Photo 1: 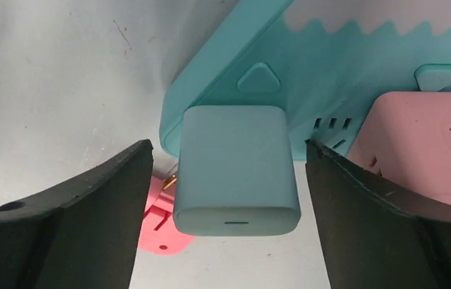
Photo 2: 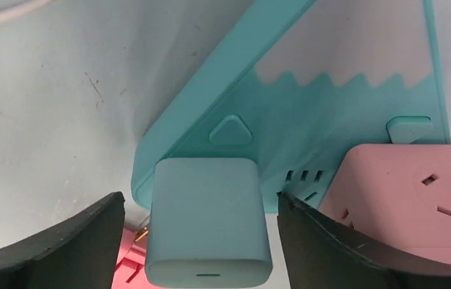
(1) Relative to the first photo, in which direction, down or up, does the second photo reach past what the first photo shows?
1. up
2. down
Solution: 1.
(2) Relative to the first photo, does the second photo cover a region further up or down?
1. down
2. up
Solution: 2.
